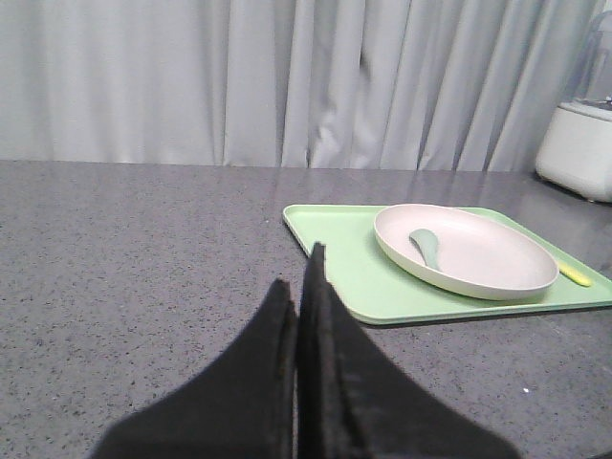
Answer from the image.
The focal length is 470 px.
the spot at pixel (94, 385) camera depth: 33.4 cm.
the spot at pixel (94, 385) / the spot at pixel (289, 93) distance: 59.7 cm.
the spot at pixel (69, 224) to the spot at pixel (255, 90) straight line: 37.5 cm.
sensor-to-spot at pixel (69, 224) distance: 54.4 cm.
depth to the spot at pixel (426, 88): 93.0 cm.
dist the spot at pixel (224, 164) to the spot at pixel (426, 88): 42.8 cm.
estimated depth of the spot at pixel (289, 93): 81.9 cm.
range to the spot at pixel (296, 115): 83.9 cm.
